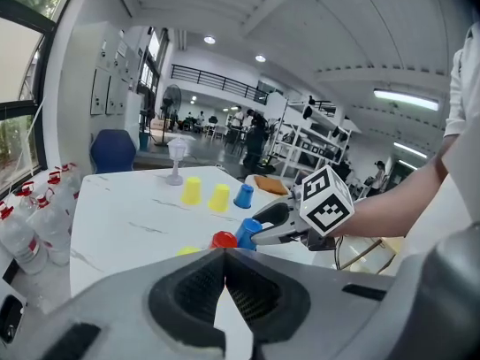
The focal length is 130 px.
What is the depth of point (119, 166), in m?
1.14
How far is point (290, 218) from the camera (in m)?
0.23
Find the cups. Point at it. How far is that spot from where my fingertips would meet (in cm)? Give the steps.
Where the fingertips would meet: pixel (231, 244), depth ≈ 11.0 cm
Cups: pixel (223, 240), depth ≈ 23.4 cm
Forward = object depth - fingertip depth = 23.4 - 11.0 = 12.4 cm
Right of the fingertips ≈ -0.7 cm
Down from the fingertips ≈ 5.2 cm
Straight-line distance = √(forward² + right² + down²) = √(12.4² + (-0.7)² + 5.2²) = 13.5 cm
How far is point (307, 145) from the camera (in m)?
2.62
